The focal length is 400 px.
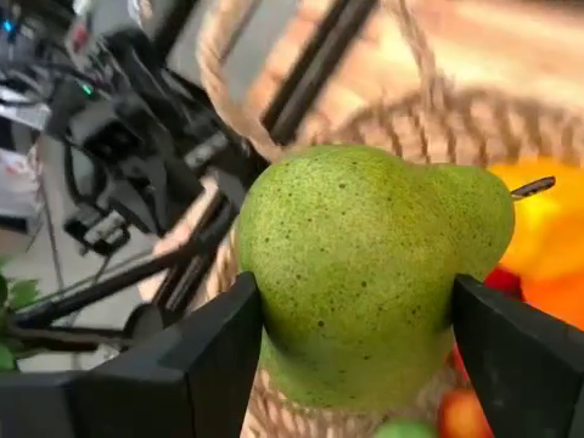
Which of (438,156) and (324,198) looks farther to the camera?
(438,156)

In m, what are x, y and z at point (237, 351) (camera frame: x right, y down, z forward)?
(-0.011, 0.027, 0.081)

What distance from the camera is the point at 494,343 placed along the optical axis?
0.079 m

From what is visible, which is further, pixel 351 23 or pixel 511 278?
pixel 351 23

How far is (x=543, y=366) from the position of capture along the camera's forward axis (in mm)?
64

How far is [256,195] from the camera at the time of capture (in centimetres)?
11.1

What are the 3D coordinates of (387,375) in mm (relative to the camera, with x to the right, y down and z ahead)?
(25, 41, 100)

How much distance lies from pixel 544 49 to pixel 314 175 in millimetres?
434

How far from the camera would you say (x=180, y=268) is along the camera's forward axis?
0.697 meters

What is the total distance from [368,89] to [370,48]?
72 mm

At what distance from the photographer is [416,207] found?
99mm

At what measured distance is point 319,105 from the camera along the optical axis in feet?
2.010

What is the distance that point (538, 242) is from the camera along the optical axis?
0.229 meters

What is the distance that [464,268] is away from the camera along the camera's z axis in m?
0.109

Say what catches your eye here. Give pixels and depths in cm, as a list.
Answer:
- green pear [364, 268]: 9.3 cm
- yellow pepper [565, 219]: 22.0 cm

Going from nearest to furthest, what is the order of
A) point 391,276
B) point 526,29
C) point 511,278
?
point 391,276 → point 511,278 → point 526,29

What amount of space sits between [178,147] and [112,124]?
0.061 meters
